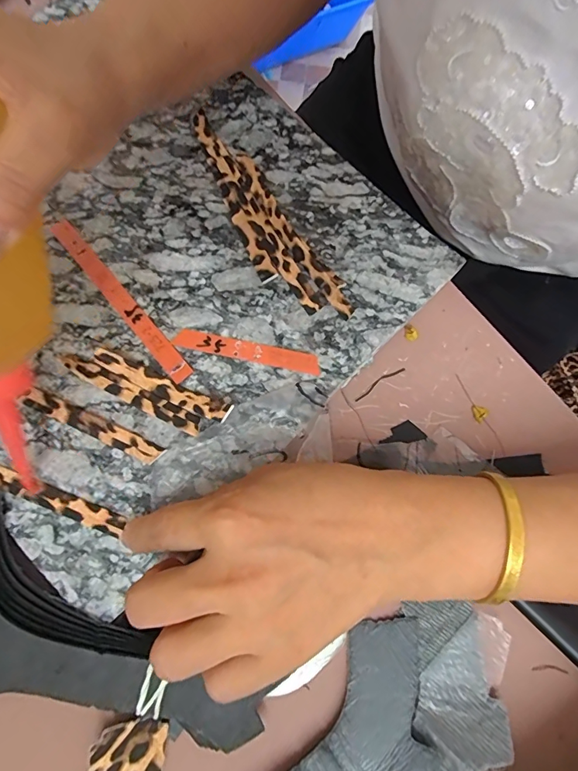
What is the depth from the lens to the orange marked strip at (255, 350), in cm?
24.8
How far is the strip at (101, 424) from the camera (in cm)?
23.4
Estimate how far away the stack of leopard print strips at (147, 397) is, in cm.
23.5
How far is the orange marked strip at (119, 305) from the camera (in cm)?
25.4
